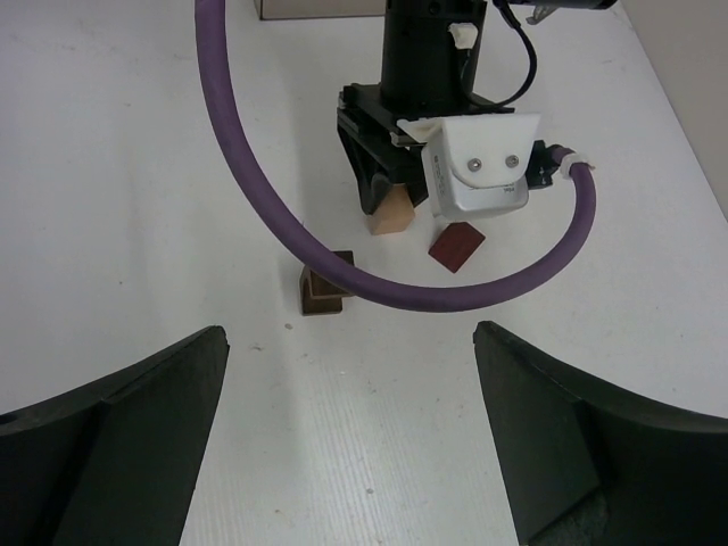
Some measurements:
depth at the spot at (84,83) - 35.1 centimeters
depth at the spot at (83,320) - 29.9 centimeters
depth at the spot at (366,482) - 31.1 centimeters
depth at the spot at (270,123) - 38.1 centimeters
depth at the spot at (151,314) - 31.1 centimeters
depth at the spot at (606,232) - 43.6 centimeters
